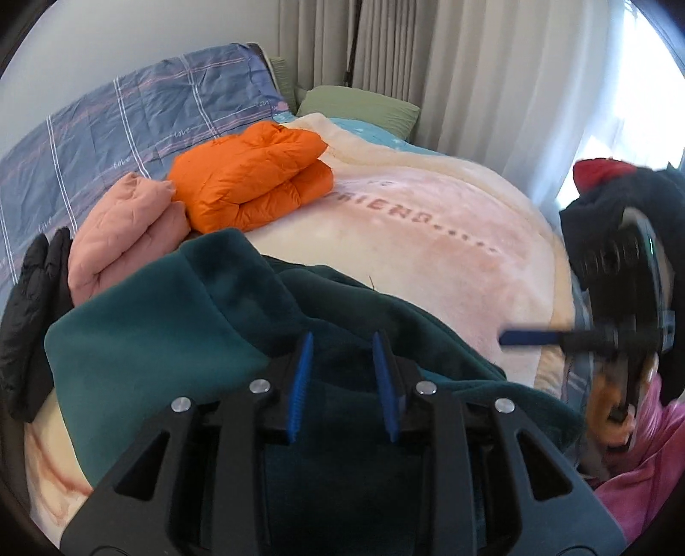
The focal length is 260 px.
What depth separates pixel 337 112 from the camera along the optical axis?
0.948 meters

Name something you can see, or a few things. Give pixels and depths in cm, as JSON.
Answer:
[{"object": "folded orange puffer jacket", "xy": [253, 175], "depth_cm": 30.8}, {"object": "curtains", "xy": [433, 64], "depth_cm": 77.1}, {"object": "dark teal fleece garment", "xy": [180, 325], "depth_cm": 14.1}]

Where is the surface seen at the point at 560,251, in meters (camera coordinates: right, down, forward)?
(0.446, -0.046, 0.391)

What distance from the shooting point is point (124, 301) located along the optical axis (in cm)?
13.5

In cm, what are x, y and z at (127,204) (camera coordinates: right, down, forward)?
(-26.7, -8.7, 23.9)

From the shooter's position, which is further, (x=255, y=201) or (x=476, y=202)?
(x=476, y=202)

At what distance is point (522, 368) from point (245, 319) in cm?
27.6

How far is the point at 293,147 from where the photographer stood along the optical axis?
0.329 metres

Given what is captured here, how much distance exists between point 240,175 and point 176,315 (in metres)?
0.221

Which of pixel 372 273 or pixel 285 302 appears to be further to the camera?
pixel 372 273

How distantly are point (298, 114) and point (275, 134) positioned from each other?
0.900 meters

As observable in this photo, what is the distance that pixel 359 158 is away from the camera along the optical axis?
66.4 centimetres

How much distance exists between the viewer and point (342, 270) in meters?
0.300

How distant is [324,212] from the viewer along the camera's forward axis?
0.367 metres

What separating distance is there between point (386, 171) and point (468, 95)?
731 mm

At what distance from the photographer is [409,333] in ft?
0.524

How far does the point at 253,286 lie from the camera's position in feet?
0.518

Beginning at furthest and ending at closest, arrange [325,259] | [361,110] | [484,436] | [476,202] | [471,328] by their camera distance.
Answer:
[361,110]
[476,202]
[325,259]
[471,328]
[484,436]
